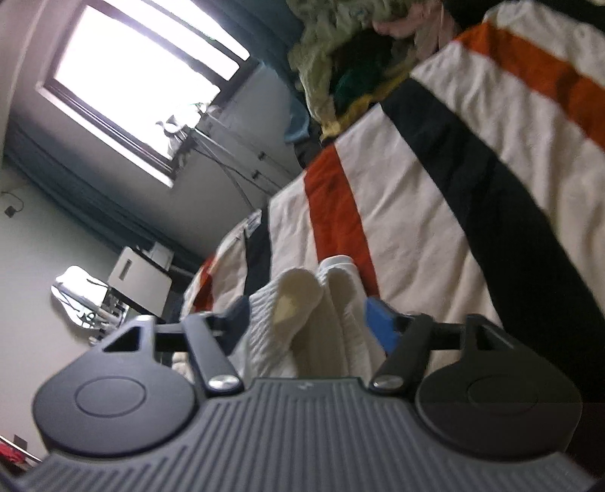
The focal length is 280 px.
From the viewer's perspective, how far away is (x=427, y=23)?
2.505 ft

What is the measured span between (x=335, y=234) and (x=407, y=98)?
0.911ft

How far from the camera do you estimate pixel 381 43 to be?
926 mm

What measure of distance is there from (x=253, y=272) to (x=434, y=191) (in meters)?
0.400

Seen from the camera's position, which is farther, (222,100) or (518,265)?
(222,100)

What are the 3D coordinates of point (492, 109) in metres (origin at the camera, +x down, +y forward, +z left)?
(-0.173, 0.294, -0.253)

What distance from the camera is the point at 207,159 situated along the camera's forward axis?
68.41 inches

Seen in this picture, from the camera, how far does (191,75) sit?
151.0 cm

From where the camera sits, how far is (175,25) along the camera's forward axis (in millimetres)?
1254

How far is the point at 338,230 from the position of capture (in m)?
0.436

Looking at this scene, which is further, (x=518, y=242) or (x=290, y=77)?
(x=290, y=77)

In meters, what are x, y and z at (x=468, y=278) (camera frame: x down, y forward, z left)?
(0.041, 0.235, -0.153)

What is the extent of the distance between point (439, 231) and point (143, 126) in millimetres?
2067

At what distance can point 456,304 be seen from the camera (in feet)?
0.757

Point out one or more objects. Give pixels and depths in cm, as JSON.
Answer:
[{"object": "striped bed cover", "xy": [435, 182], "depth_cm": 32.8}]

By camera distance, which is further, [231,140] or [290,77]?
[231,140]

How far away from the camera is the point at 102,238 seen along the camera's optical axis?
6.218ft

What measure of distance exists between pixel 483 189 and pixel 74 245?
8.265 ft
